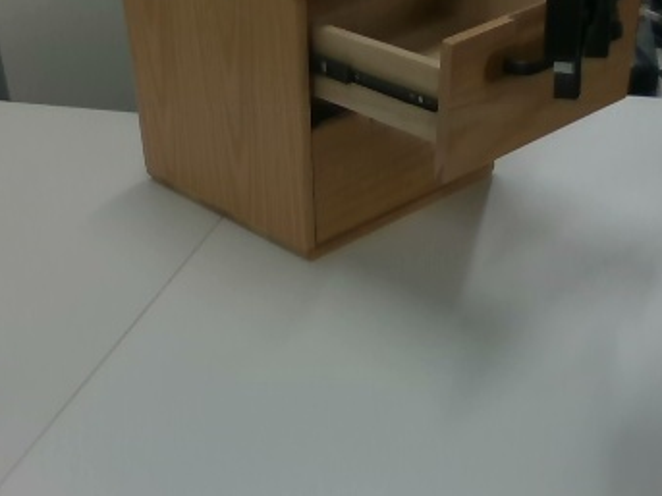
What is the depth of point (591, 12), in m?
0.981
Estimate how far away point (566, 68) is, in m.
1.001
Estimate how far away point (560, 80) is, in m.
1.006
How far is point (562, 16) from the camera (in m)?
0.958
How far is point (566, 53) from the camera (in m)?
0.971
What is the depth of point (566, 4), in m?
0.952
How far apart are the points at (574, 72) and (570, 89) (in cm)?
1.5
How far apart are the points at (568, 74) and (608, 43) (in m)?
0.101
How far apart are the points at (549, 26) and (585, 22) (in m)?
0.038
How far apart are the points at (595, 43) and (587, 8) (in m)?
0.092
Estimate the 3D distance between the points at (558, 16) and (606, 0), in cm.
10.5
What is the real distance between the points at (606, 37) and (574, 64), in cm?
9.5
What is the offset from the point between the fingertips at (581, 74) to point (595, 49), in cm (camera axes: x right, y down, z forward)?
1.9, -3.0, 2.5
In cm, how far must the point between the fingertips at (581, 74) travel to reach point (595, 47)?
4.4
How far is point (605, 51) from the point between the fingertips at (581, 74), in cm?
4.4
